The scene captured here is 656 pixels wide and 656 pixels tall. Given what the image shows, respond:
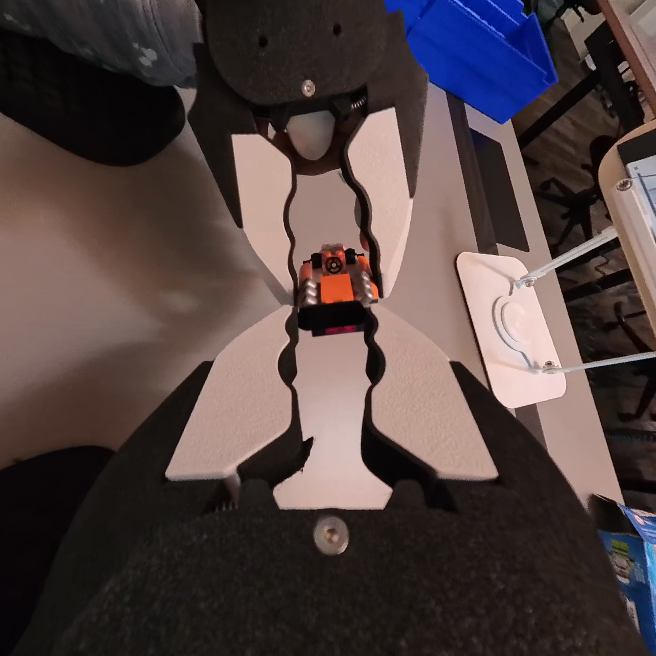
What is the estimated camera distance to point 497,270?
452mm

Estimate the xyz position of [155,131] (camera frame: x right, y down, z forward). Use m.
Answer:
(-0.159, -0.183, 0.278)

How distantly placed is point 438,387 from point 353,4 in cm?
15.1

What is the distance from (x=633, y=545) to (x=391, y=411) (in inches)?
19.66

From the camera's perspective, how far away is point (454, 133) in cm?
52.9

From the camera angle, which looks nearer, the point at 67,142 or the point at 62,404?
the point at 62,404

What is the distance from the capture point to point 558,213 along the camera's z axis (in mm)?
2122

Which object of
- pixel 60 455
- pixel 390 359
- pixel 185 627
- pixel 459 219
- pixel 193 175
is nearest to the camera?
pixel 185 627

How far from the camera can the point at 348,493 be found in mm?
267

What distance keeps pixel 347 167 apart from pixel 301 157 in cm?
4.9

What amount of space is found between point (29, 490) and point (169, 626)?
0.208 m

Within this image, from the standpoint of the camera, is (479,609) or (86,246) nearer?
(479,609)

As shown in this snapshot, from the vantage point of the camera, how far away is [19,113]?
0.785 ft

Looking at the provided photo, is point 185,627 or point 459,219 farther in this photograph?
point 459,219

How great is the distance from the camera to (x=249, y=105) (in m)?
0.131

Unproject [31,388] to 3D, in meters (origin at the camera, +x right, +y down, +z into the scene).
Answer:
(-0.198, 0.041, 0.202)

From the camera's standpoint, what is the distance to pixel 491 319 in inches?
16.26

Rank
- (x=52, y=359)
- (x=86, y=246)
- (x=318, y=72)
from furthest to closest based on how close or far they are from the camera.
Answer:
(x=86, y=246) > (x=52, y=359) > (x=318, y=72)

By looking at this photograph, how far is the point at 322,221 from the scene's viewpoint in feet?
1.135

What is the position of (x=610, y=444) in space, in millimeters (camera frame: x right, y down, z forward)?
(1604, 656, 1634)

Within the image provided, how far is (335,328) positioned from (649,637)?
1.662 feet

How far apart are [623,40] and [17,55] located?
7.343 ft

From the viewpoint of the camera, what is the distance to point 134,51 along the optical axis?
214 mm
